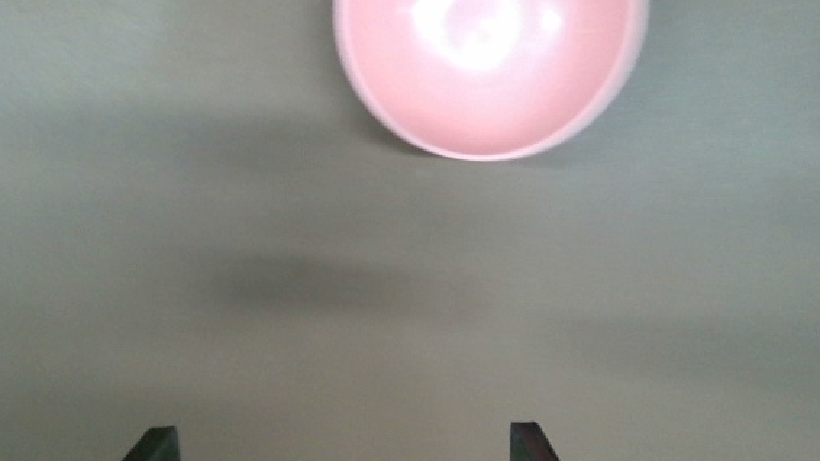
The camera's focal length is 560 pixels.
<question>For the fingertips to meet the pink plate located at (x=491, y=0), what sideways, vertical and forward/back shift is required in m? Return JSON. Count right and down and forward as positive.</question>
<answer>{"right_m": 0.067, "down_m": -0.160, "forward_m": 0.142}</answer>
